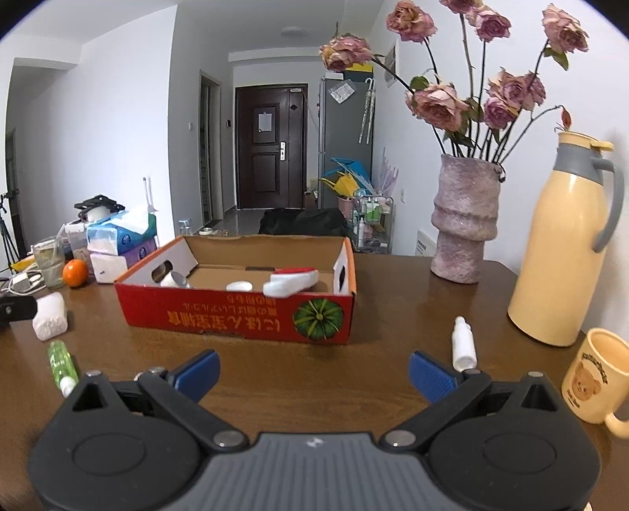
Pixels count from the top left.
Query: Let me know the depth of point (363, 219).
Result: 2.0 metres.
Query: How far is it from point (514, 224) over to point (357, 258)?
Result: 0.5 metres.
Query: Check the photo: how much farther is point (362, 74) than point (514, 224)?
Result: 1.8 metres.
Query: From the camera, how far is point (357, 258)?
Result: 0.6 metres.
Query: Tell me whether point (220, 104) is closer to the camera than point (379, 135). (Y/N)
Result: N.
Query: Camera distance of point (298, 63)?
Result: 3.7 metres.
